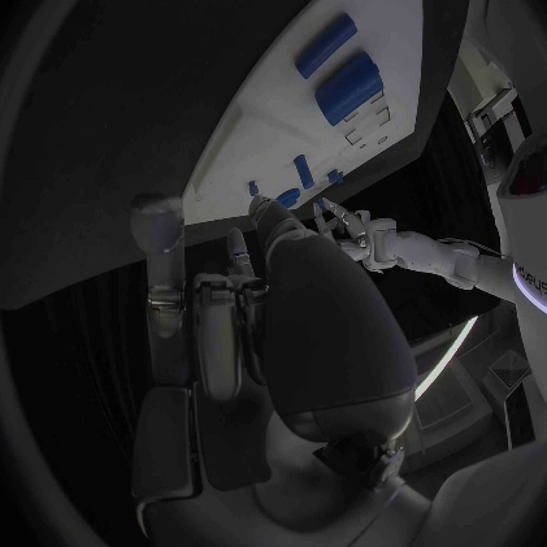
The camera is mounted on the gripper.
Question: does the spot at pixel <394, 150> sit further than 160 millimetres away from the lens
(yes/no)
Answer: yes

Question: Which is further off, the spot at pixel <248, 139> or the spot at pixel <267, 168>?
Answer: the spot at pixel <267, 168>

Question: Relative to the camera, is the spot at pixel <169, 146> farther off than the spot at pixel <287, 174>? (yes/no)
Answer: no

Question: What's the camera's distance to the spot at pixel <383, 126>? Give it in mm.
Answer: 207 millimetres

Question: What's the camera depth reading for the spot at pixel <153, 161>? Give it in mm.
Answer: 128 millimetres

